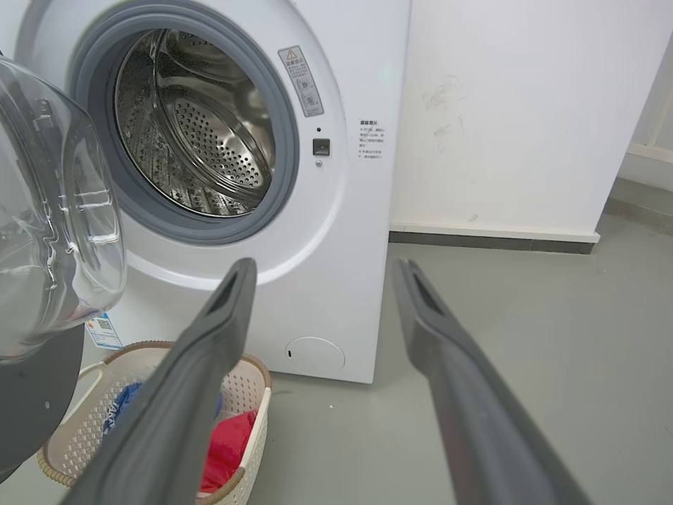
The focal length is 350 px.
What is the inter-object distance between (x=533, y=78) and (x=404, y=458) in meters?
0.919

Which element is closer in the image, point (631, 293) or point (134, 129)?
point (134, 129)

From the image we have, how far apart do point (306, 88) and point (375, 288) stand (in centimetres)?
30.1

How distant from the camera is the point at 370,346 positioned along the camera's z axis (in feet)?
2.029

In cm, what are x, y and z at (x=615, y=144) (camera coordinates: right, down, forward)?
(74.8, -29.0, 94.9)

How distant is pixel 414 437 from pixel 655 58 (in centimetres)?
104.0

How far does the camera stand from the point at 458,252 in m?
1.125

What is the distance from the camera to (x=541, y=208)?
1057 mm

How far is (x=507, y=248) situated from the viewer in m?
1.132

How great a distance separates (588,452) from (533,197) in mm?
686

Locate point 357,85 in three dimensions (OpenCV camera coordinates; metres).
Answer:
(0.022, -0.190, 0.395)

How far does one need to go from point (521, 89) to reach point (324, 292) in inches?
30.20

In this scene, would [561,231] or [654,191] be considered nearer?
[561,231]

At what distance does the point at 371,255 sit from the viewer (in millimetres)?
514

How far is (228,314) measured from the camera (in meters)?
0.086

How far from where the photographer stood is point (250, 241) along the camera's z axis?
0.549 meters

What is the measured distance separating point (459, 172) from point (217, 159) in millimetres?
679

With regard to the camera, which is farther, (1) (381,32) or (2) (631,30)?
(2) (631,30)

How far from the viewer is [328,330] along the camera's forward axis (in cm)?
60.8

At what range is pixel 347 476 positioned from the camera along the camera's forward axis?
56.1 cm

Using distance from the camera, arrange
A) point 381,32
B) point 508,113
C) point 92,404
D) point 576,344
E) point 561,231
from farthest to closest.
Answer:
point 561,231
point 508,113
point 576,344
point 92,404
point 381,32

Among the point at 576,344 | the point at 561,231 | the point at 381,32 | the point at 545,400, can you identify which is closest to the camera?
the point at 381,32

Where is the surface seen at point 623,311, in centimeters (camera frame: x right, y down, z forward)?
(72.5, 14.8, 89.8)
